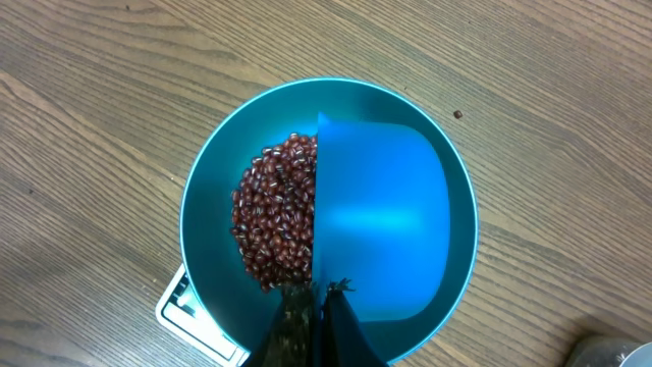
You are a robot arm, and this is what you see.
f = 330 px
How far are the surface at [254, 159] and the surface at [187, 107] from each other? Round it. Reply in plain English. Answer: The surface at [254, 159] and the surface at [187, 107] are 11 cm apart.
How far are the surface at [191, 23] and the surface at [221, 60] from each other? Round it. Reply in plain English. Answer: The surface at [191, 23] and the surface at [221, 60] are 4 cm apart.
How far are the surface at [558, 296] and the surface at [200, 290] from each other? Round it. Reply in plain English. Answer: The surface at [558, 296] and the surface at [200, 290] are 29 cm apart.
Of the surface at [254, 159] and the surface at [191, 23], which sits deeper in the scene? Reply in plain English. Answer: Checking the surface at [254, 159] against the surface at [191, 23], the farther from the camera turns out to be the surface at [191, 23].
